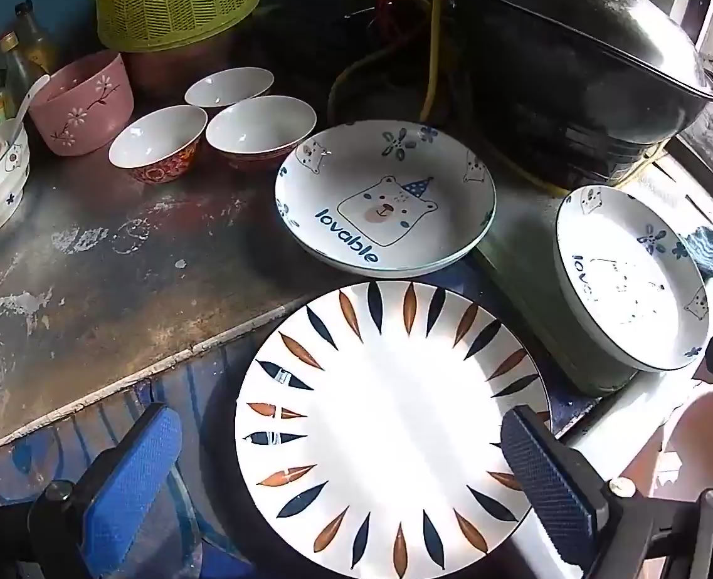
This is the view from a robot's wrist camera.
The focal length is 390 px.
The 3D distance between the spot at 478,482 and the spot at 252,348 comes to 0.184 m.
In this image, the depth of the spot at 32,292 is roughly 0.287 m.
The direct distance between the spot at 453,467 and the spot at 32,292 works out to 0.411 m.
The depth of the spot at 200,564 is 0.187 m.
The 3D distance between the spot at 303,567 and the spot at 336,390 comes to 0.123 m.
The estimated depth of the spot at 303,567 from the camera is 0.194 m.
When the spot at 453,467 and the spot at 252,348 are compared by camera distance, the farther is the spot at 252,348.
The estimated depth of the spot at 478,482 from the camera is 0.217 m.
